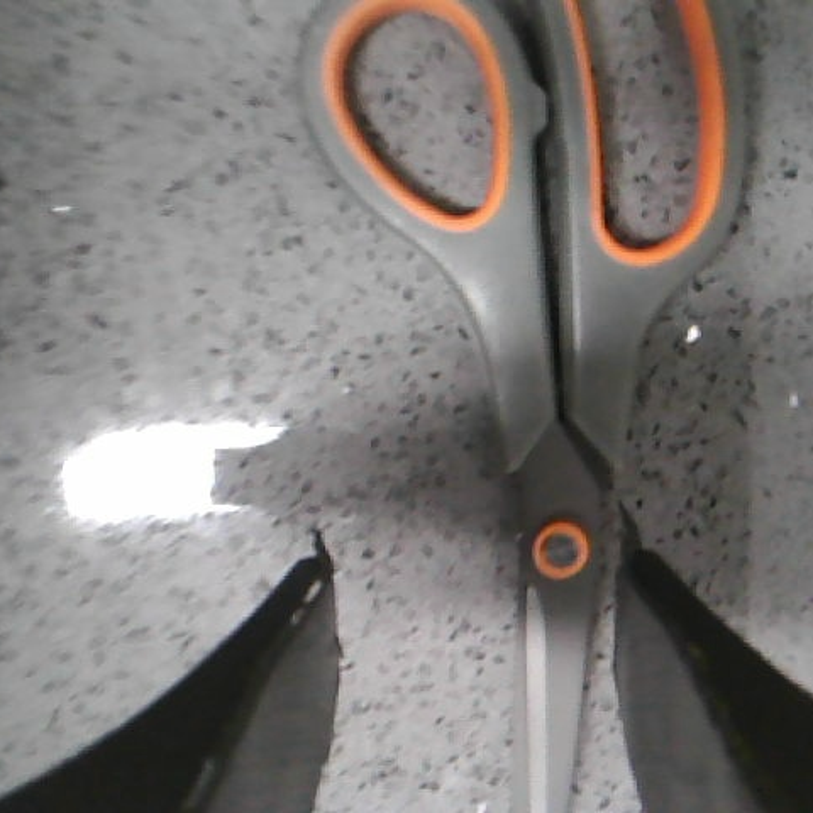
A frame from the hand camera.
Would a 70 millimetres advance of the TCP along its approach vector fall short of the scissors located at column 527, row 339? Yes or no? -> no
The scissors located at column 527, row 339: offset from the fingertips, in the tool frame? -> right 9 millimetres, up 26 millimetres, forward 46 millimetres
